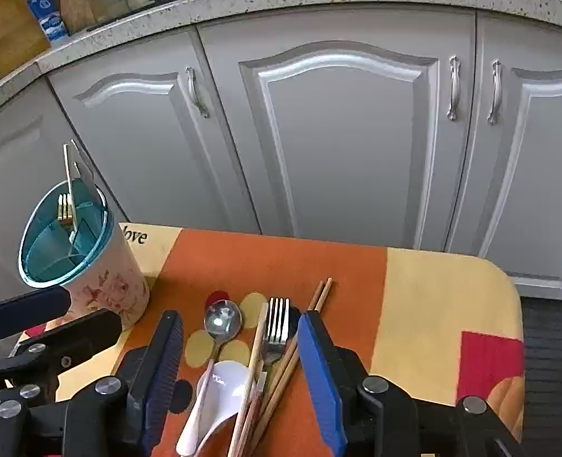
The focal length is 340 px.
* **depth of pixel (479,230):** 64 centimeters.
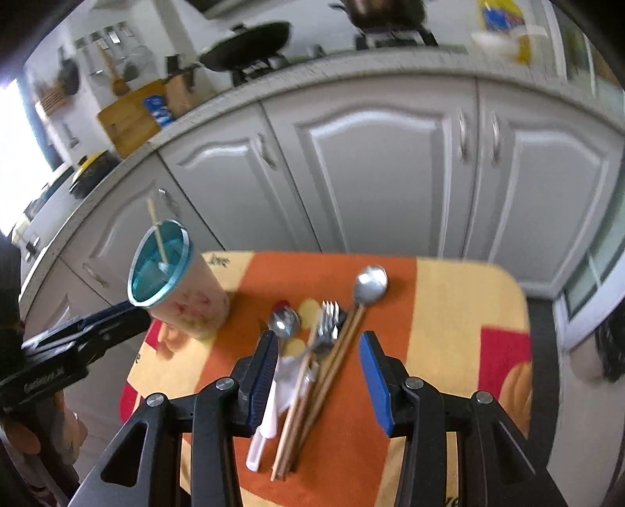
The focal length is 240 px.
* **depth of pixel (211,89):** 84 centimeters.
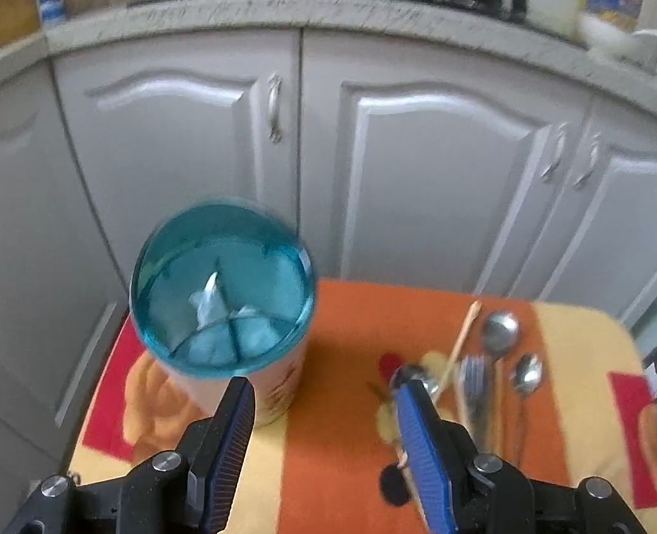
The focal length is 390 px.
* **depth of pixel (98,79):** 52 centimeters.
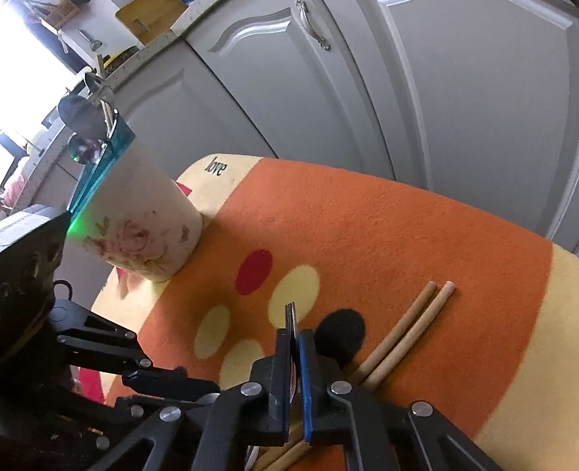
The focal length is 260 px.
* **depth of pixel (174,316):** 20 centimeters.
